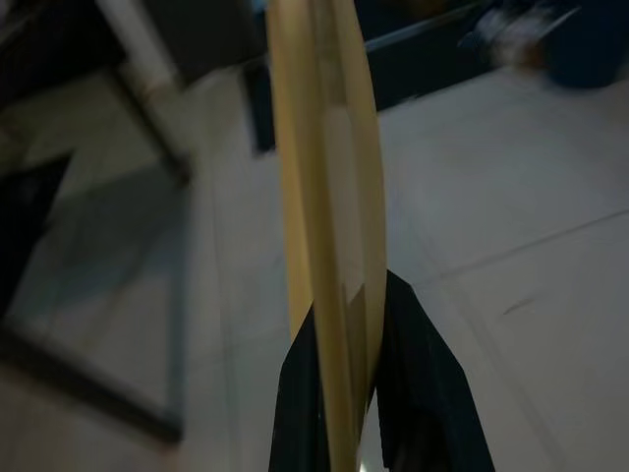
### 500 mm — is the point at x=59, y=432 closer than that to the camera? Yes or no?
no

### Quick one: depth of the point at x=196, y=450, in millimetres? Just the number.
780

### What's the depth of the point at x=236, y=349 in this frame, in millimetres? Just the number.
882

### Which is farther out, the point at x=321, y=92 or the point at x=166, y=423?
point at x=166, y=423

